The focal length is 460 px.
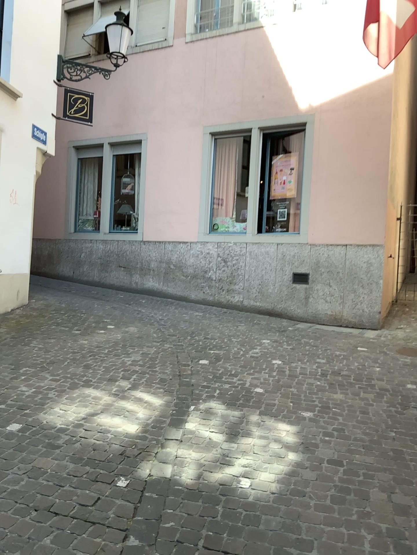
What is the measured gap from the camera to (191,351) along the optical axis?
4984 millimetres

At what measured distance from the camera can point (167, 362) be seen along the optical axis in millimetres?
4578

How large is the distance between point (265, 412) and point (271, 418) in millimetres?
122

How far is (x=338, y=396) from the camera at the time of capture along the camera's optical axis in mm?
3855

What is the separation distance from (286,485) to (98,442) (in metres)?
1.18

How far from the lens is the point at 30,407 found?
3316 mm

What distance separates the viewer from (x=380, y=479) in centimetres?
257

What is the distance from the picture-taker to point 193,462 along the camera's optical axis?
106 inches

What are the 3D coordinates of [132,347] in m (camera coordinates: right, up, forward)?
(-0.83, -0.77, 4.98)

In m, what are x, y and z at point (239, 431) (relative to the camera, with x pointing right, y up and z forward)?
(0.20, -1.06, 3.13)

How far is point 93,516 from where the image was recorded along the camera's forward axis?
7.04 feet

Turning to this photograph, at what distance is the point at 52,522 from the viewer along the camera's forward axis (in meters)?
2.08

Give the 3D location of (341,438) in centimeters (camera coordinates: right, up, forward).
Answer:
(88, -109, 309)

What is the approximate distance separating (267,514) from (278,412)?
51.5 inches

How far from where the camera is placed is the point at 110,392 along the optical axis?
146 inches

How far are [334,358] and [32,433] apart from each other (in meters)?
3.21
